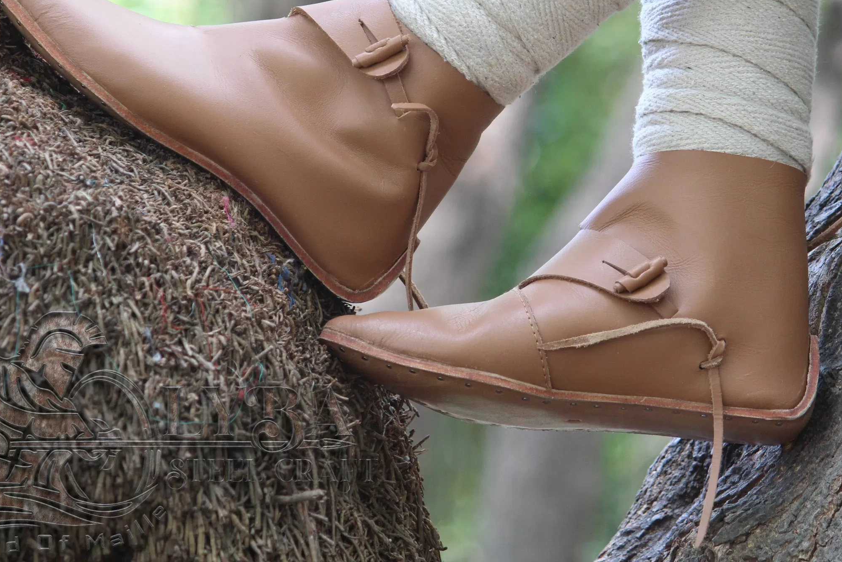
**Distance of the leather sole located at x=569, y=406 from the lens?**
79.8 cm

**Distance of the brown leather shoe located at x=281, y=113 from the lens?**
80.3 cm

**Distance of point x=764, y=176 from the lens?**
82.2 cm

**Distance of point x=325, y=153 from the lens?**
80.3 cm

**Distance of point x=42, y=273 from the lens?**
70.7 cm

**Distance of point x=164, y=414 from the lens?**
70.6 cm

